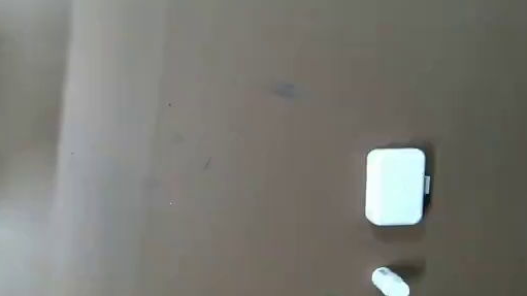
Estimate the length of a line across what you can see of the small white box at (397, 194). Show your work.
Real span ~ 10.7 cm
Edge pixels: (397, 149), (397, 225)
Apparent span = 225 - 149 = 76 px
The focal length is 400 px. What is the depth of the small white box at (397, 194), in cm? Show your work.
Distance from the camera = focal length * real span / apparent span = 400 * 10.7 / 76 = 56.3 cm
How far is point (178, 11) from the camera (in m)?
0.543
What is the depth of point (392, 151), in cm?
55.2
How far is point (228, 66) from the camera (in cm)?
55.6
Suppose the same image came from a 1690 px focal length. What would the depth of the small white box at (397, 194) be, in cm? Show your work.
Distance from the camera = focal length * real span / apparent span = 1690 * 10.7 / 76 = 237.9 cm
